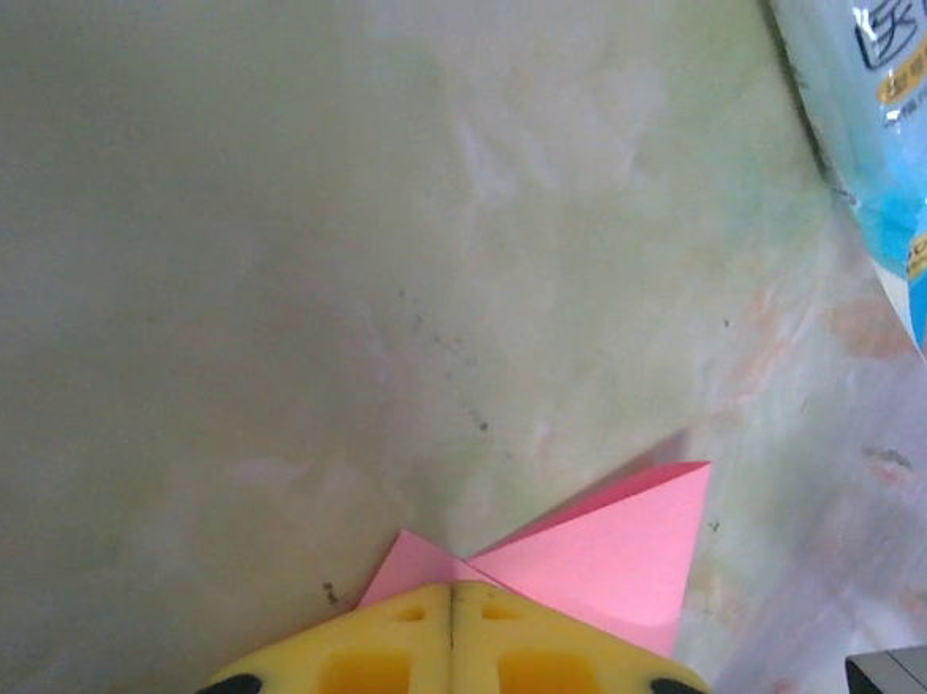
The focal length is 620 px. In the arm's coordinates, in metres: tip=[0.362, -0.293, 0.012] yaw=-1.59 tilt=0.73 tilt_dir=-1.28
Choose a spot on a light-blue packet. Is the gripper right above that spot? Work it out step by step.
Light-blue packet: at (872, 62)
Going straight down, the gripper lands at: (451, 573)
Gap right in the picture ≈ 0.068 m
Gap up in the picture ≈ 0.076 m
Picture right, in the arm's axes = (cos(yaw), sin(yaw)) = (cos(-1.59), sin(-1.59)) = (-0.019, -1.000)
Picture up, in the arm's axes = (-sin(yaw), cos(yaw)) = (1.000, -0.019)
Move = gap right · picture right + gap up · picture up = 0.068 · (-0.019, -1.000) + 0.076 · (1.000, -0.019) = (0.075, -0.069) m
Target = tip + move = (0.362, -0.293) + (0.075, -0.069) = (0.437, -0.362) m
Length of the move = √(0.075² + (-0.069)²) = 0.102 m
Lined up (within 0.02 m)? 0.102 ≥ 0.02, so no
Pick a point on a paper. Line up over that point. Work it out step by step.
Paper: at (608, 560)
Going straight down, the gripper lands at: (451, 573)
Gap right in the picture ≈ 0.038 m
Gap up in the picture ≈ -0.013 m (measured in the arm's xy plane; from this camera angle, the point appears above the landing spot)
Picture right, in the arm's axes = (cos(yaw), sin(yaw)) = (cos(-1.59), sin(-1.59)) = (-0.019, -1.000)
Picture up, in the arm's axes = (-sin(yaw), cos(yaw)) = (1.000, -0.019)
Move = gap right · picture right + gap up · picture up = 0.038 · (-0.019, -1.000) + (-0.013) · (1.000, -0.019) = (-0.014, -0.038) m
Target = tip + move = (0.362, -0.293) + (-0.014, -0.038) = (0.348, -0.331) m
Length of the move = √((-0.014)² + (-0.038)²) = 0.040 m
Lined up before moving (within 0.02 m)? 0.040 ≥ 0.02, so no
